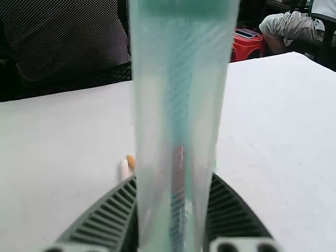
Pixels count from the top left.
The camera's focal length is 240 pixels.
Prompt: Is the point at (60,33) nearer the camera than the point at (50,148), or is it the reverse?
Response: The point at (50,148)

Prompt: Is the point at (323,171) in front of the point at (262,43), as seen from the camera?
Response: Yes

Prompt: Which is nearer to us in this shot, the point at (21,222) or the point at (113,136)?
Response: The point at (21,222)

